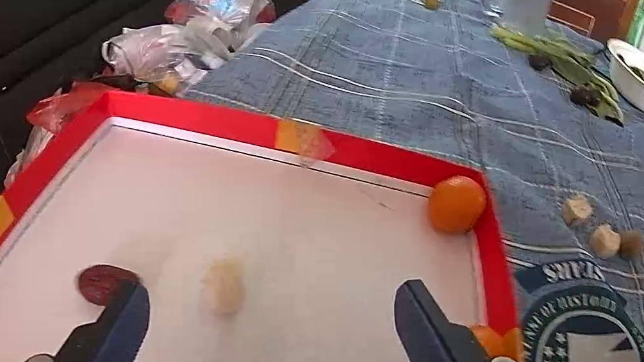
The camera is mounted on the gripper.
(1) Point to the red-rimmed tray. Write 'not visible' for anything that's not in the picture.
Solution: (x=173, y=119)
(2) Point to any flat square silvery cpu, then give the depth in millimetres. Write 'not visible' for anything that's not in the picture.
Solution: not visible
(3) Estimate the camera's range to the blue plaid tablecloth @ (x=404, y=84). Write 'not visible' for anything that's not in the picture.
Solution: Roughly 342 millimetres
